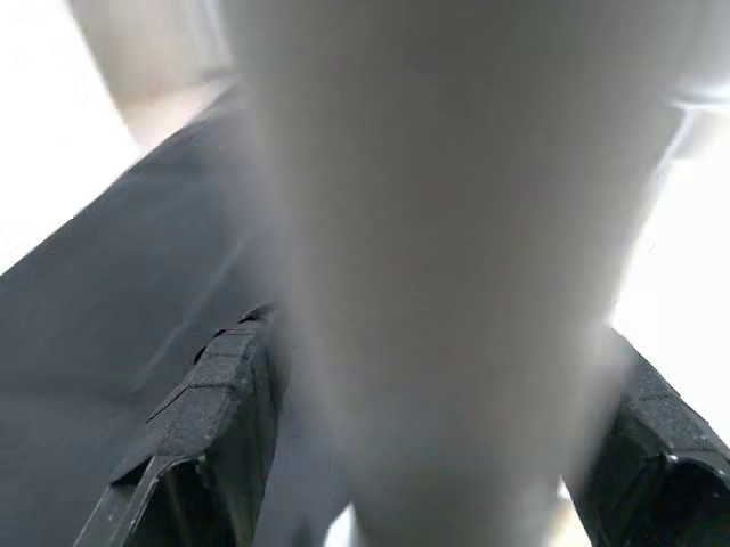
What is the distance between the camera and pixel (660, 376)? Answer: ~74 mm
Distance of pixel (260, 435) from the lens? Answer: ~77 mm
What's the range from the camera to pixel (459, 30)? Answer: ~55 mm
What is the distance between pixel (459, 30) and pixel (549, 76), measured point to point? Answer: ~16 mm
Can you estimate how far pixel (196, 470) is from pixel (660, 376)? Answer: ~71 mm
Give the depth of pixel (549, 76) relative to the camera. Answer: ~62 mm
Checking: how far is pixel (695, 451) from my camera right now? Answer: ~62 mm
